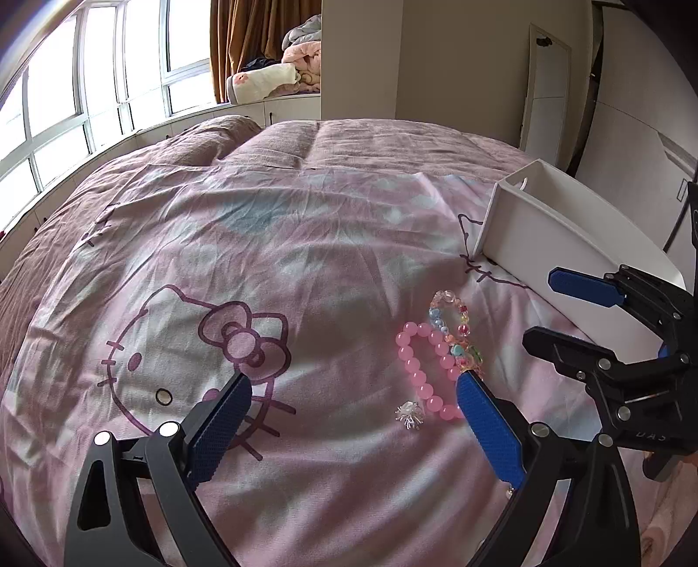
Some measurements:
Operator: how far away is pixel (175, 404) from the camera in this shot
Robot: 13.8 cm
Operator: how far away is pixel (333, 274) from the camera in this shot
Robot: 23.7 cm
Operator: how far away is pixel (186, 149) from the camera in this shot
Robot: 42.1 cm
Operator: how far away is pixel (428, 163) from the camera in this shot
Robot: 46.5 cm
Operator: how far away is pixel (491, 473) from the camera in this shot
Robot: 14.6 cm
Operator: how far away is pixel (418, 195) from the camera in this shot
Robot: 35.7 cm
